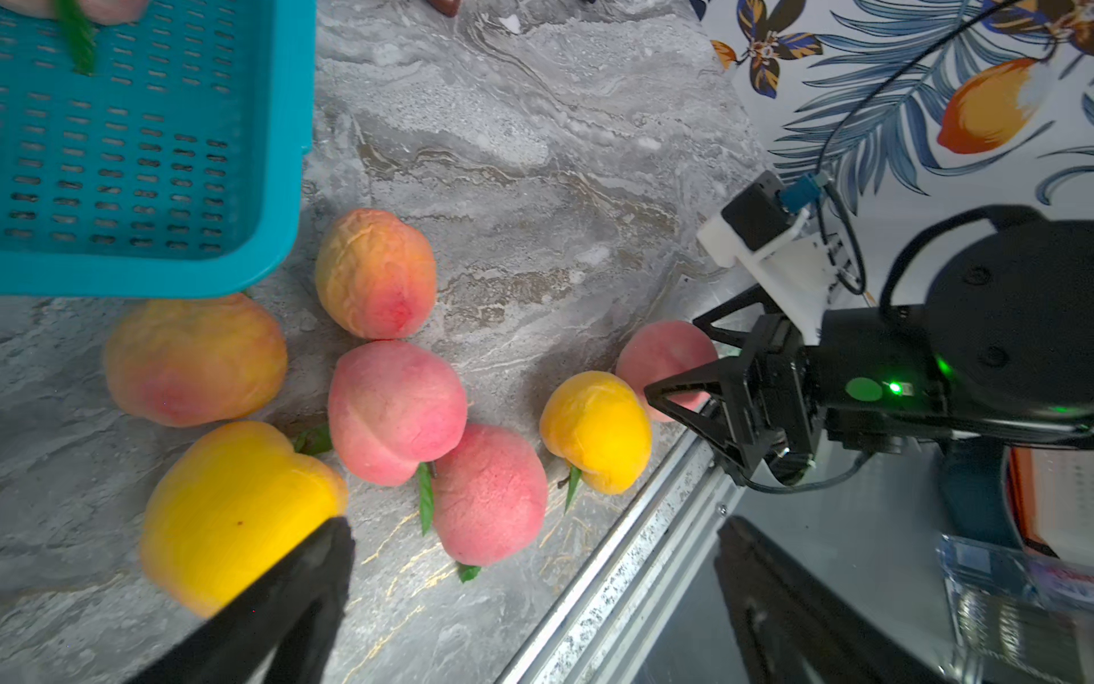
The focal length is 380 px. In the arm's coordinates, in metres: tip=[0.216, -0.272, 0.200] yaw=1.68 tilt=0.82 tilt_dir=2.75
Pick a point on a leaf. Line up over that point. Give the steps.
Leaf: pixel (427, 525)
Spot straight below the gripper: (424, 471)
Error right in the picture: about 0.004 m
Error up in the picture: about -0.028 m
Picture right, in the arm's axes = (cos(yaw), sin(yaw)) = (cos(1.68), sin(1.68)) = (-0.109, 0.994)
Picture up, in the arm's axes = (-sin(yaw), cos(yaw)) = (-0.994, -0.109)
Move = error right * picture right + error up * picture up = 0.004 * (-0.109, 0.994) + (-0.028) * (-0.994, -0.109) = (0.027, 0.007) m
Goal = tip + move = (0.216, -0.272) + (0.027, 0.007) = (0.243, -0.265) m
Distance to move = sqrt(0.027^2 + 0.007^2) = 0.028 m
Lined up already (within 0.02 m)? 0.028 >= 0.02, so no
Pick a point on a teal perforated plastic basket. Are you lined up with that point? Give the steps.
Teal perforated plastic basket: pixel (154, 153)
Spot straight below the gripper: (424, 471)
Error right in the picture: about -0.157 m
Error up in the picture: about 0.168 m
Picture right, in the arm's axes = (cos(yaw), sin(yaw)) = (cos(1.68), sin(1.68)) = (-0.109, 0.994)
Picture up, in the arm's axes = (-sin(yaw), cos(yaw)) = (-0.994, -0.109)
Move = error right * picture right + error up * picture up = -0.157 * (-0.109, 0.994) + 0.168 * (-0.994, -0.109) = (-0.150, -0.174) m
Goal = tip + move = (0.216, -0.272) + (-0.150, -0.174) = (0.066, -0.446) m
Distance to move = sqrt((-0.150)^2 + (-0.174)^2) = 0.230 m
Lined up (within 0.02 m)? 0.230 >= 0.02, so no
